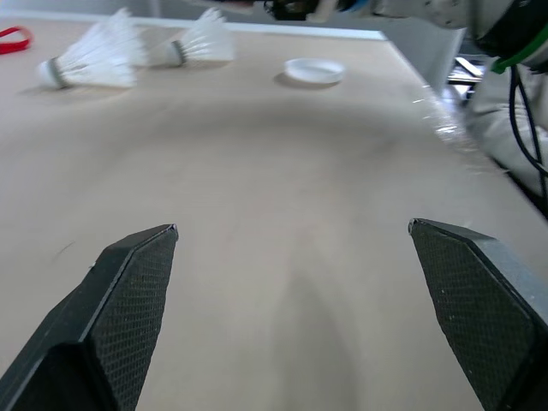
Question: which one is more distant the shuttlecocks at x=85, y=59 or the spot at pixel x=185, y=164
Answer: shuttlecocks at x=85, y=59

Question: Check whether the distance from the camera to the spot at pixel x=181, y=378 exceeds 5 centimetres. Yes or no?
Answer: yes

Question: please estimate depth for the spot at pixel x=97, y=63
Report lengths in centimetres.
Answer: 33.2

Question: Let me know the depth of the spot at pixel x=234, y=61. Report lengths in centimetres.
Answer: 42.9

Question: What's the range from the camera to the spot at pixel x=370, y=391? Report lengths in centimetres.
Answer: 10.3

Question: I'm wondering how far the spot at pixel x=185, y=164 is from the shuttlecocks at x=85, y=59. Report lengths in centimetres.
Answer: 20.6

